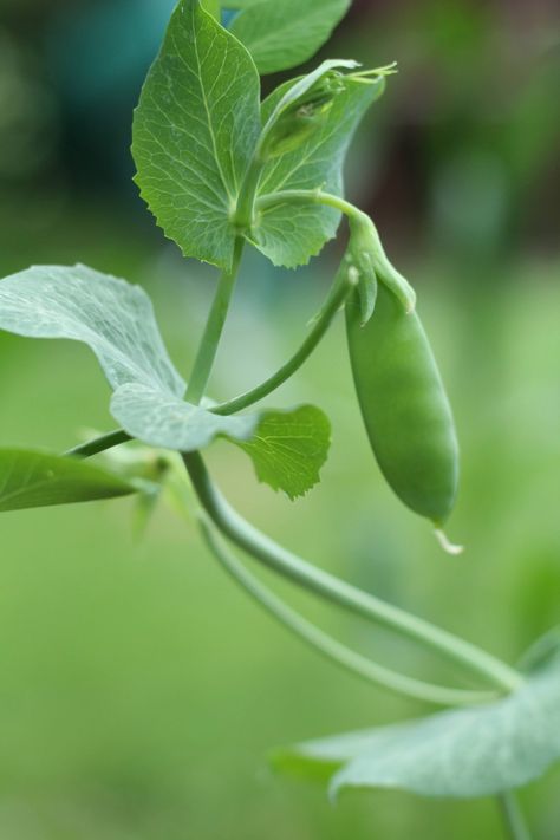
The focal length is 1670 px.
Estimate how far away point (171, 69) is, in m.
0.290
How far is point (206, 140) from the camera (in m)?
0.300
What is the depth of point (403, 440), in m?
0.287
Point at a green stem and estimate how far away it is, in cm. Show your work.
Pixel: (342, 587)
Edges: (183, 457), (514, 689)
Span in the image = √((514 - 183)² + (689 - 457)²) = 404 px
Physical span ≈ 8.2 cm
Distance from the camera = focal length × physical span / span in the image = 1670 × 8.2 / 404 = 33.9 cm
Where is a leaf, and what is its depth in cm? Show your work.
Pixel: (253, 432)
Edges: (111, 404), (326, 456)
Span in the image = √((326 - 111)² + (456 - 404)²) = 221 px
Physical span ≈ 3.7 cm
Distance from the camera = focal length × physical span / span in the image = 1670 × 3.7 / 221 = 28.0 cm
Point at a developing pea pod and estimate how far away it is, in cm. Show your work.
Pixel: (403, 404)
Edges: (379, 274), (448, 548)
Span in the image = √((448 - 379)² + (548 - 274)²) = 283 px
Physical span ≈ 4.8 cm
Distance from the camera = focal length × physical span / span in the image = 1670 × 4.8 / 283 = 28.3 cm
